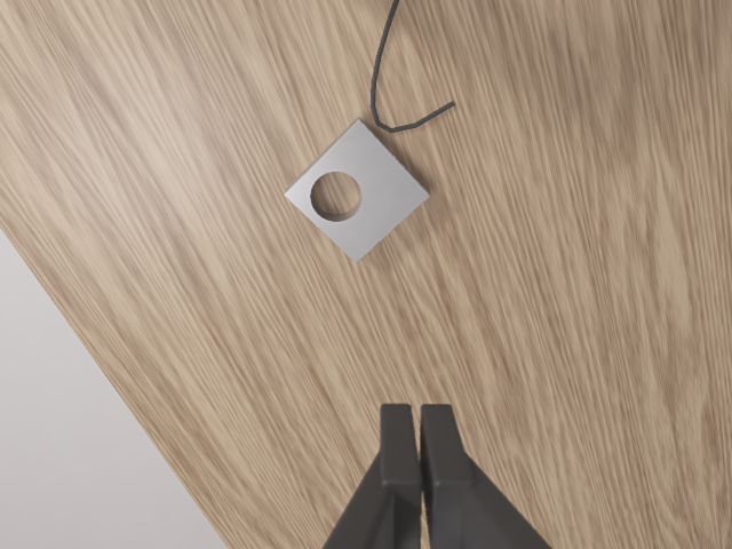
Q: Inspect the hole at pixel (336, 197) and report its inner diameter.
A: About 3.6cm
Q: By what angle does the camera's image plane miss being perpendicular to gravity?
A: About 24°
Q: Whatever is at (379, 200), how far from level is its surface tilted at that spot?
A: About 0°
